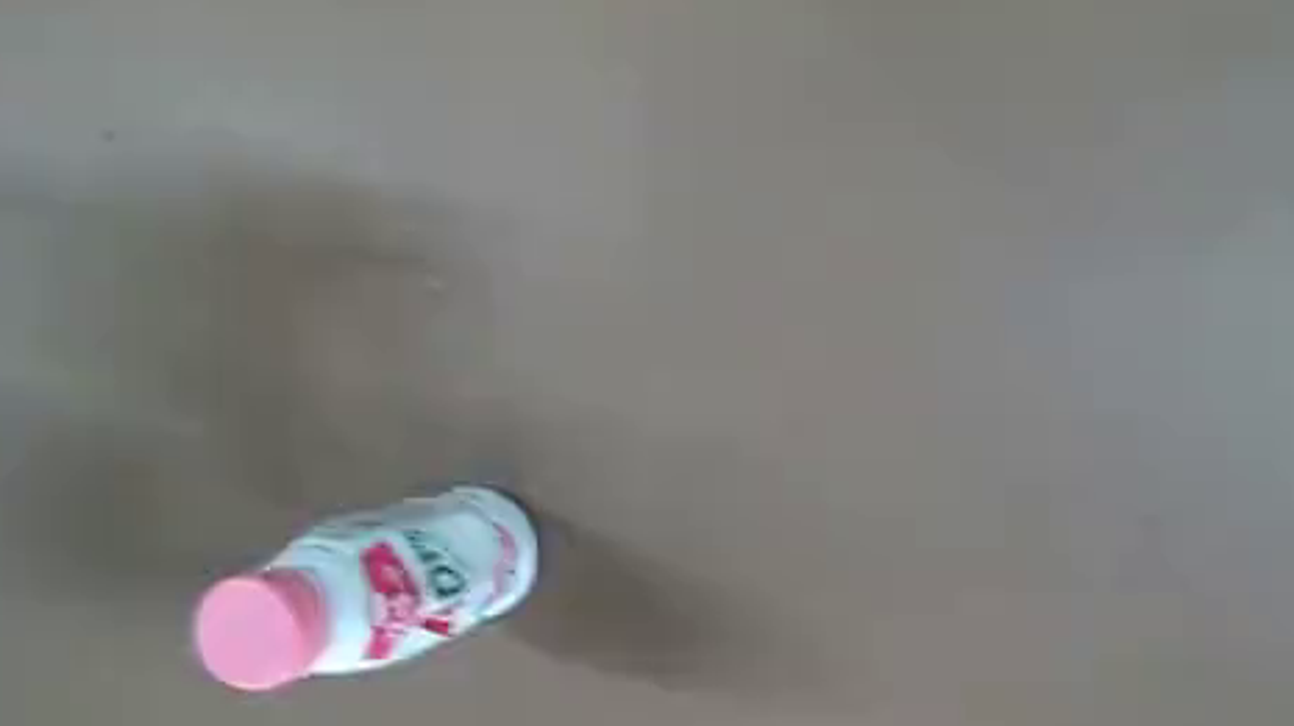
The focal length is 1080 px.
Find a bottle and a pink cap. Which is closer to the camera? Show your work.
Bottle: at (388, 585), depth ~ 39.8 cm
Pink cap: at (257, 621), depth ~ 35.4 cm
Comparison: 35.4 < 39.8
Closer to the camera: pink cap
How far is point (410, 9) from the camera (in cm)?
52.9
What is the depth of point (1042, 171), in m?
0.490
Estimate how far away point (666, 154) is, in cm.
51.7
